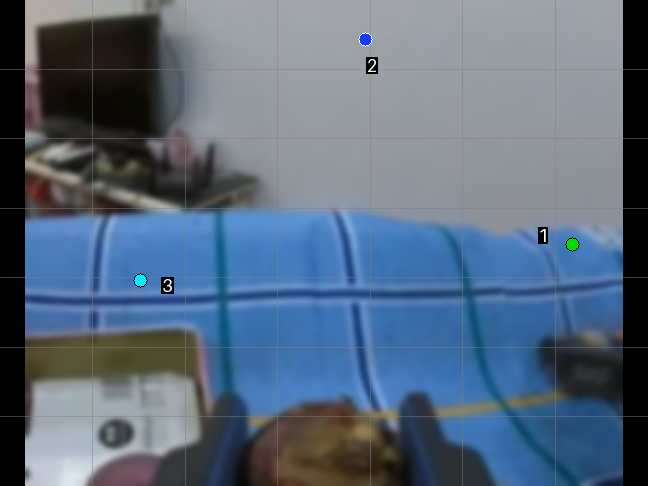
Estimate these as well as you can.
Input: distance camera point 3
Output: Approximately 0.278 metres
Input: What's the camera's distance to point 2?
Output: Approximately 1.281 metres
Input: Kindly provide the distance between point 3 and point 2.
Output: Approximately 1.189 metres
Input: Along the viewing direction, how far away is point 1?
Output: Approximately 0.347 metres
